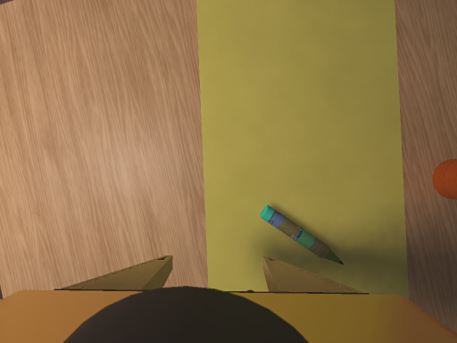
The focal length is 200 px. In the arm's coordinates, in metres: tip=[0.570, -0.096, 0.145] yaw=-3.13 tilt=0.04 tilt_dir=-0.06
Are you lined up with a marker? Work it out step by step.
Marker: pixel (298, 234)
Going straight down, the gripper lands at: (226, 228)
Offset right in the image ≈ 0.071 m
Offset up in the image ≈ 0.000 m
Image right, in the arm's axes = (cos(yaw), sin(yaw)) = (cos(-3.13), sin(-3.13)) = (-1.000, -0.012)
Image up, in the arm's axes = (-sin(yaw), cos(yaw)) = (0.012, -1.000)
Move = offset right * image right + offset up * image up = 0.071 * (-1.000, -0.012) + 0.000 * (0.012, -1.000) = (-0.071, -0.001) m
Goal = tip + move = (0.570, -0.096) + (-0.071, -0.001) = (0.499, -0.097) m
Length of the move = sqrt((-0.071)^2 + (-0.001)^2) = 0.071 m
Lined up (within 0.02 m)? 0.071 >= 0.02, so no
